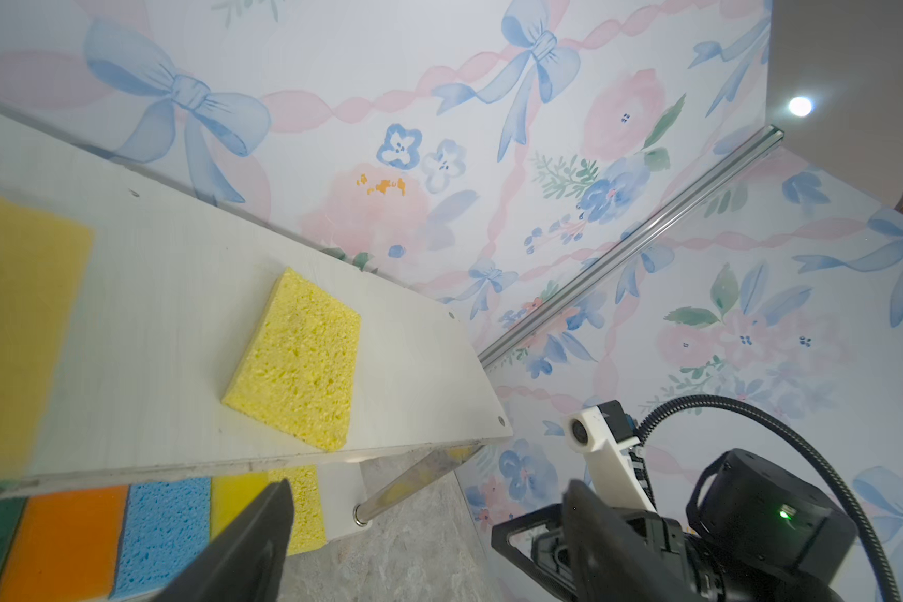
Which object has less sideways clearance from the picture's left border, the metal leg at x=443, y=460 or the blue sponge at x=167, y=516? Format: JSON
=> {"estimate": "the blue sponge"}
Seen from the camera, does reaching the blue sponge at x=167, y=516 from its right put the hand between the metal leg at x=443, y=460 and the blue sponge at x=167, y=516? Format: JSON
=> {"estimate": "yes"}
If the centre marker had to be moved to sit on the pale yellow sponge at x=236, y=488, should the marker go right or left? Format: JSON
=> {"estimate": "left"}
